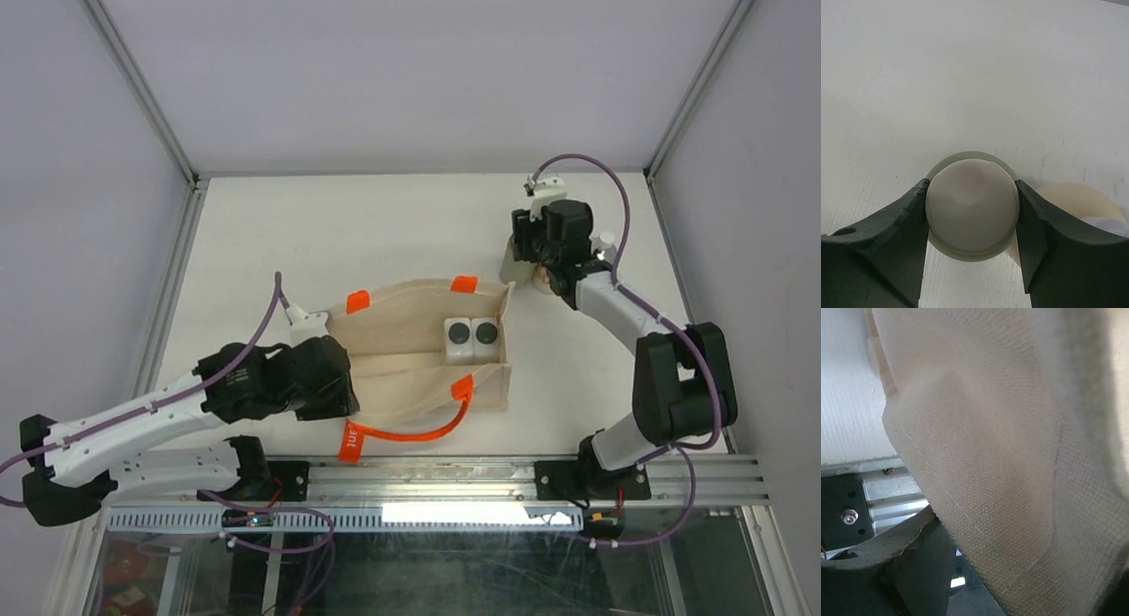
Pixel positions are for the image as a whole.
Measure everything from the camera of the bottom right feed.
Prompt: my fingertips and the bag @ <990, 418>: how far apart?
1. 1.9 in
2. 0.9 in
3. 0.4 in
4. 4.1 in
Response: 1

